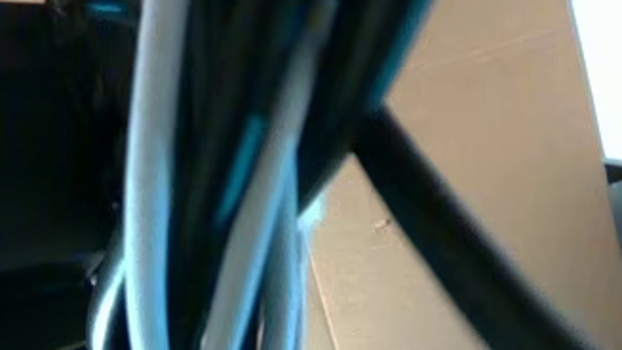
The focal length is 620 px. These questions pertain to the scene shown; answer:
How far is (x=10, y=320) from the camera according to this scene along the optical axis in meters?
0.121

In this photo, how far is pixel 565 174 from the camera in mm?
900

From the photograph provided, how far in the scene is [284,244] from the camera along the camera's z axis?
0.251ft

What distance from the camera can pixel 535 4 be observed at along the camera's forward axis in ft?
2.889

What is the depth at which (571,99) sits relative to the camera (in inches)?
35.08

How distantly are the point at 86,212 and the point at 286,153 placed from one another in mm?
67

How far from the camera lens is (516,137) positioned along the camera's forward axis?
2.931 feet

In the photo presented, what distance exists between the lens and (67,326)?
12.2cm

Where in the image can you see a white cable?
[153, 265]

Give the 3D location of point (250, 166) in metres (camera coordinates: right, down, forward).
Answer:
(-0.008, -0.001, 0.075)

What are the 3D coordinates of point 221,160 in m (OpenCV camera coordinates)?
(-0.011, -0.002, 0.074)

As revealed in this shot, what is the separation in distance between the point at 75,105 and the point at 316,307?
31.76 inches

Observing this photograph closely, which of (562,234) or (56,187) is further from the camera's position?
(562,234)

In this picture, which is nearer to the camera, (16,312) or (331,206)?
(16,312)

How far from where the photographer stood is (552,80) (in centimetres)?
88.9

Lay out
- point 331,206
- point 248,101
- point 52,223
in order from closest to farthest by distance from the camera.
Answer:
point 248,101 → point 52,223 → point 331,206

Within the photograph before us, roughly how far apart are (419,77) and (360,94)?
0.829 meters

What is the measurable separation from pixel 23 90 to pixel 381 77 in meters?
0.087
